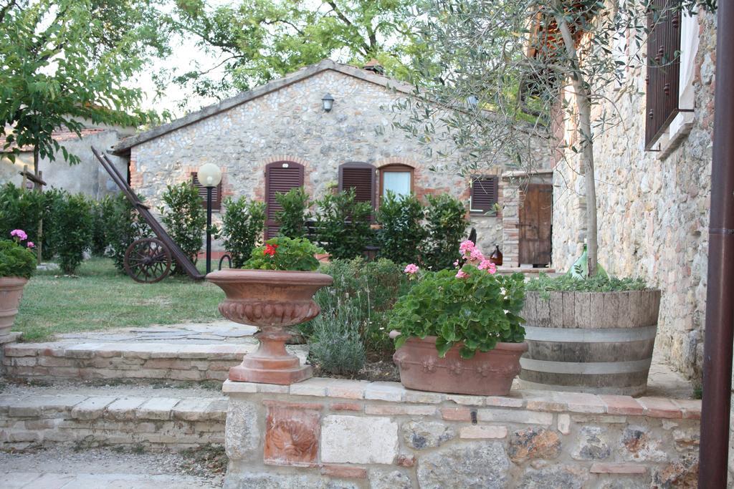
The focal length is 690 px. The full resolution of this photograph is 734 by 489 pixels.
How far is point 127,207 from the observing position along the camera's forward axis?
1073cm

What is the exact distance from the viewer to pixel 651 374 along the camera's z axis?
359 cm

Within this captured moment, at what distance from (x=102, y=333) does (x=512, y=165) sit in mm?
3559

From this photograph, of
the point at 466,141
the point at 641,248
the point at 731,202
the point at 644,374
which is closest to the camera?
the point at 731,202

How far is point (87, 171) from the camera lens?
17.9 meters

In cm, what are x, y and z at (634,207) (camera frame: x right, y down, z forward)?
(199, -28, 512)

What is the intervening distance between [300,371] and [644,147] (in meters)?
2.90

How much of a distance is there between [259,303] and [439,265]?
245 inches

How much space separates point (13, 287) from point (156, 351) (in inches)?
45.0

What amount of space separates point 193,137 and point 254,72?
273 inches

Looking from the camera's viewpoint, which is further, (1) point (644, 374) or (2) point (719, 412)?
(1) point (644, 374)

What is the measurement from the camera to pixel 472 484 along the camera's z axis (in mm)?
2842

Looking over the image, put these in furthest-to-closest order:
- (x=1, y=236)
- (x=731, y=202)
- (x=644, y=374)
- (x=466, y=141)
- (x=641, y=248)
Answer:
(x=1, y=236) > (x=641, y=248) > (x=466, y=141) > (x=644, y=374) > (x=731, y=202)

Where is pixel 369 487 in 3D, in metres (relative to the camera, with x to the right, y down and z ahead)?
(0.01, 1.04, 2.95)

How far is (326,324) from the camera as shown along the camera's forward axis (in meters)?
4.15

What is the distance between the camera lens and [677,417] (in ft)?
9.03

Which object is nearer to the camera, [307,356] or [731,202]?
[731,202]

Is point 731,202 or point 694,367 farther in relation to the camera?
point 694,367

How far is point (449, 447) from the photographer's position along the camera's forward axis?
2873 mm

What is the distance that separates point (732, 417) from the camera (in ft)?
8.26

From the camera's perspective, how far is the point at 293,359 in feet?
10.3

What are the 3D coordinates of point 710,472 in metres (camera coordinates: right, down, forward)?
(1.17, 0.78, 2.33)

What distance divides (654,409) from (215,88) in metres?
22.3
